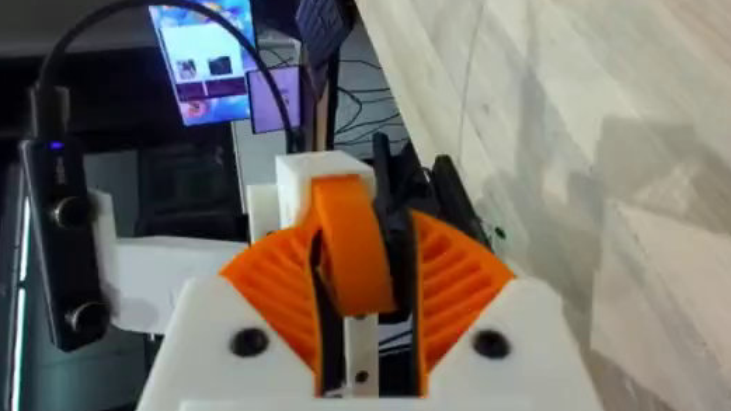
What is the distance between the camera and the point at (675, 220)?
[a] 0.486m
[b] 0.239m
b
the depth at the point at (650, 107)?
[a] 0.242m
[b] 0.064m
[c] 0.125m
a
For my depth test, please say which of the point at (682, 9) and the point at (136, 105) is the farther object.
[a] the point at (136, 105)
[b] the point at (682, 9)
a
